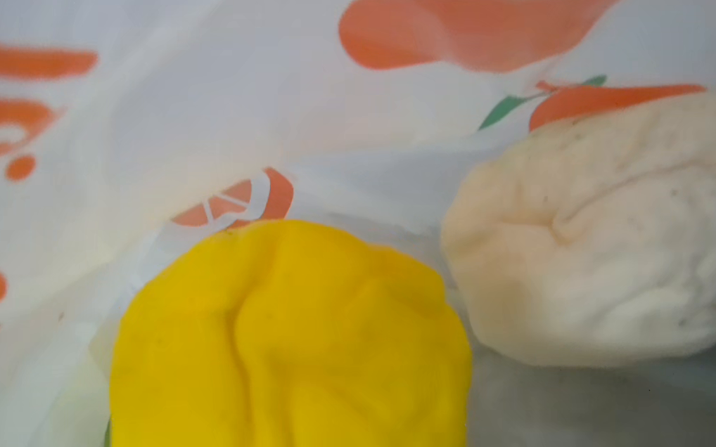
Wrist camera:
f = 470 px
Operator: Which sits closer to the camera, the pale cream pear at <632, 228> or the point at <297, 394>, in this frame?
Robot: the point at <297, 394>
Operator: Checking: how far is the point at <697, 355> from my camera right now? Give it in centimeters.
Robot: 14.9 cm
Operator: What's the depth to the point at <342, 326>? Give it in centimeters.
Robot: 7.3 cm
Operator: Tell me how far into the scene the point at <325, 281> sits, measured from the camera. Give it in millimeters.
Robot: 77 mm
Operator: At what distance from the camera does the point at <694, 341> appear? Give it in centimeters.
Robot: 12.2 cm
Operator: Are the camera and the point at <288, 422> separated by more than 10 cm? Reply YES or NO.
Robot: NO
